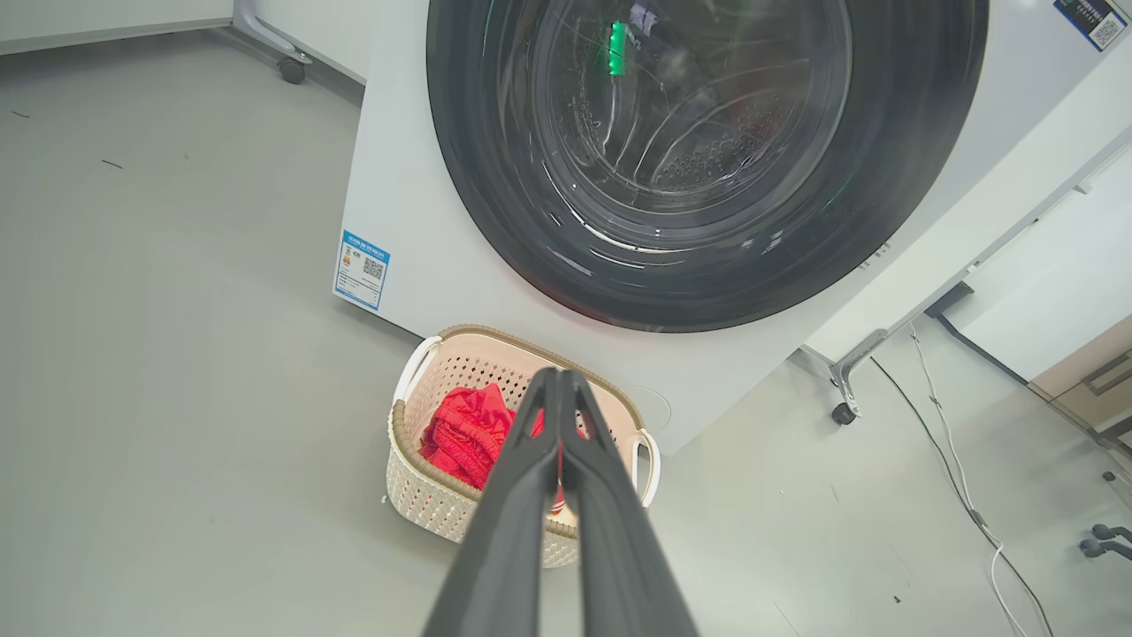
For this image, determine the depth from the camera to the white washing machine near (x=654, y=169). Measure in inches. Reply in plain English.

Looking through the camera, the white washing machine near (x=654, y=169) is about 18.9 inches away.

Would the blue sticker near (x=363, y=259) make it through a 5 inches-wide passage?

Yes.

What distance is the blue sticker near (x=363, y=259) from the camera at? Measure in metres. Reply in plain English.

The distance between the lens and the blue sticker near (x=363, y=259) is 0.558 metres.

